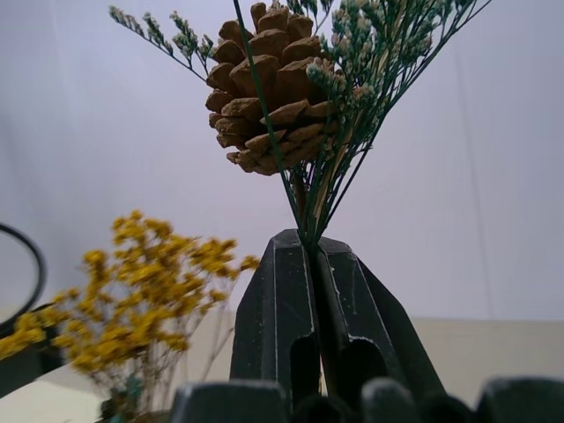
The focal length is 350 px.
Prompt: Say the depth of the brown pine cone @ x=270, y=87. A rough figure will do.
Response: About 9 cm

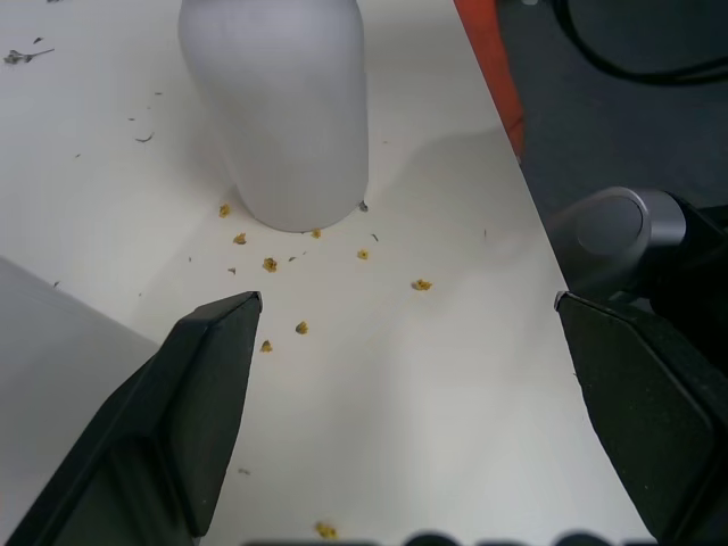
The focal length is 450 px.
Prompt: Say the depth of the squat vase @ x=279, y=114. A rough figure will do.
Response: About 18 cm

